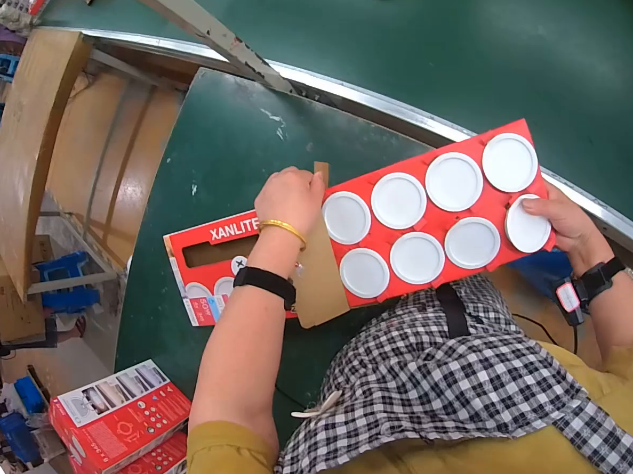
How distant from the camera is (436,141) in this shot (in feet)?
1.632

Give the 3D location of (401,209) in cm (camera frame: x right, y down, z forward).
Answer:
(11.0, -3.5, 41.5)

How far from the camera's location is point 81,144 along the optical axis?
190.6 cm

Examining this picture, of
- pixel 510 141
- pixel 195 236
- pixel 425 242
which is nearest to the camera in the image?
pixel 510 141

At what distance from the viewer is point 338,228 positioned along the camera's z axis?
1.490 ft

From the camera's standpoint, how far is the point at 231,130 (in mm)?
607

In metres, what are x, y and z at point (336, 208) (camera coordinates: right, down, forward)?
(0.027, -0.040, 0.449)

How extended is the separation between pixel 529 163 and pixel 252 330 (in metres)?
0.370

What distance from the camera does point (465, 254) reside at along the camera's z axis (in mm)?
392

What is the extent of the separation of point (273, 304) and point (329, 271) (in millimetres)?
146

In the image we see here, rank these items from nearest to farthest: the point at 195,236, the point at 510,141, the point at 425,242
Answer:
the point at 510,141 → the point at 425,242 → the point at 195,236

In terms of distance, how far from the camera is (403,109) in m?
0.521

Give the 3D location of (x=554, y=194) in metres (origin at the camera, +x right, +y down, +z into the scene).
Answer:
(0.313, -0.049, 0.345)

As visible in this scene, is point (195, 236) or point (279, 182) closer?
point (279, 182)

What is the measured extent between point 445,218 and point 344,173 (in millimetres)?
204

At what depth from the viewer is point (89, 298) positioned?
6.115 ft

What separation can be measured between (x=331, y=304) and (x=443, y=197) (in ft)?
0.701

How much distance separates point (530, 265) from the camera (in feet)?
2.868

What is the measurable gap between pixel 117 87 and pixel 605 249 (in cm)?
231.2

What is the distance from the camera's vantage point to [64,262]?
1.823m

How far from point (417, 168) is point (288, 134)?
0.861 feet

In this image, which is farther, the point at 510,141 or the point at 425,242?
the point at 425,242
